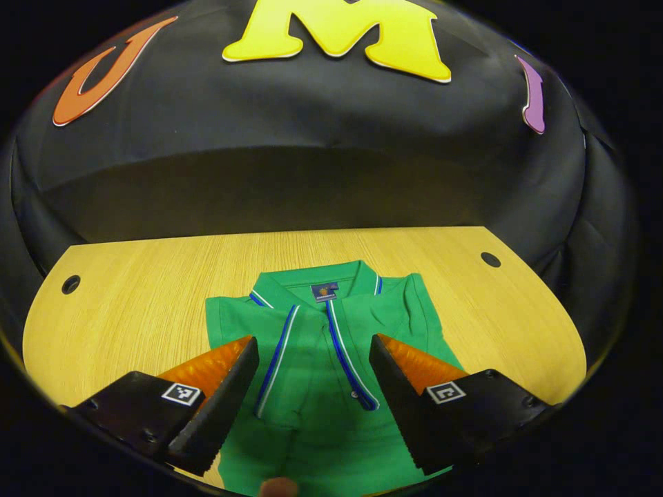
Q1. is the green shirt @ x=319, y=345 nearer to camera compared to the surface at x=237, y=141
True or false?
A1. True.

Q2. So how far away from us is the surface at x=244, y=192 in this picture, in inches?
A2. Around 11.8 in.

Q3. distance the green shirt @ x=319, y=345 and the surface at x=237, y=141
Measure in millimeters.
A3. Around 295 mm.

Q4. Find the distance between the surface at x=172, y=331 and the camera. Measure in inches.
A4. Around 7.6 in.

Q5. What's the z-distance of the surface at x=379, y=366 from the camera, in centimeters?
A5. Around 12.0 cm.

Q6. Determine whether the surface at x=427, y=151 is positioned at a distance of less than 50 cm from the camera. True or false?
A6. True.

